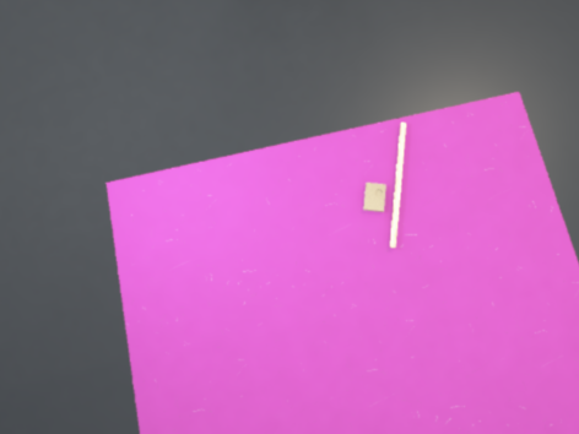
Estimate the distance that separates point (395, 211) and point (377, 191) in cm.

about 6.0 cm

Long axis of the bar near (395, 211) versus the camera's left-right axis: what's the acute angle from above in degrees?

about 83°

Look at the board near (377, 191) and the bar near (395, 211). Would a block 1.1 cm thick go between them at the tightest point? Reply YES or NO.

YES

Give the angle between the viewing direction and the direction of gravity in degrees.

about 12°

